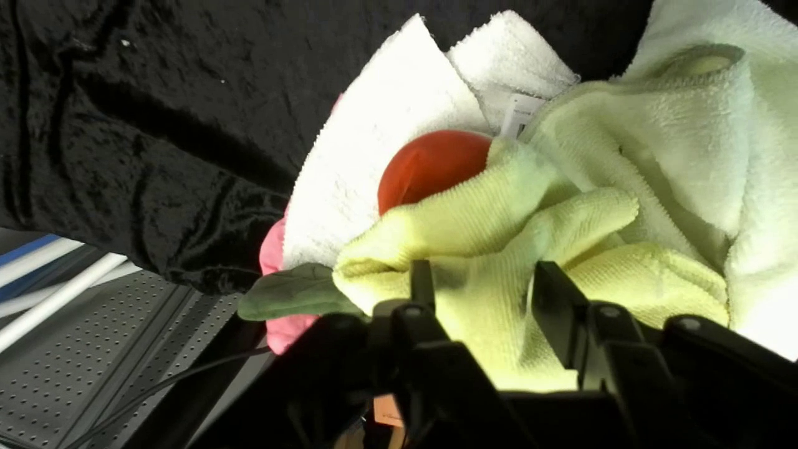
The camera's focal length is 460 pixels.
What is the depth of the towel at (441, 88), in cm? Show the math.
Physical size ~ 17.1 cm
Endpoints: (292, 202), (527, 24)
Apparent size = sqrt((527 - 292)**2 + (202 - 24)**2) = 295 px
Distance from the camera = focal length * physical size / apparent size = 460 * 17.1 / 295 = 26.7 cm
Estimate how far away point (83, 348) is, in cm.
100.7
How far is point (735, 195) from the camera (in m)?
0.193
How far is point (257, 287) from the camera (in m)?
0.267
